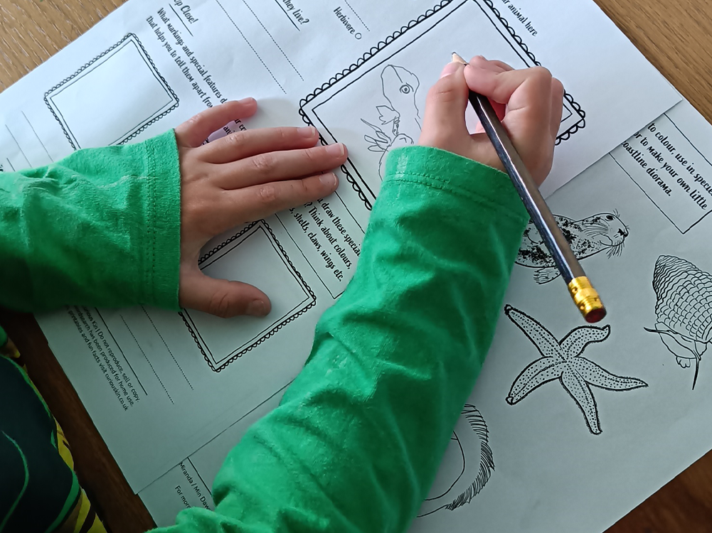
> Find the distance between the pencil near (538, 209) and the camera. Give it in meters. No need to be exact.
0.37
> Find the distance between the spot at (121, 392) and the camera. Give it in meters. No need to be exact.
0.43
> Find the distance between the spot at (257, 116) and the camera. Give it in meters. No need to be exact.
0.46
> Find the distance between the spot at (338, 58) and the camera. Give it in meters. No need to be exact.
0.46
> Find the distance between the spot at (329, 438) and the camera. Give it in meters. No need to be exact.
0.38
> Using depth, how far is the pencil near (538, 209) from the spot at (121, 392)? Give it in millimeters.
237
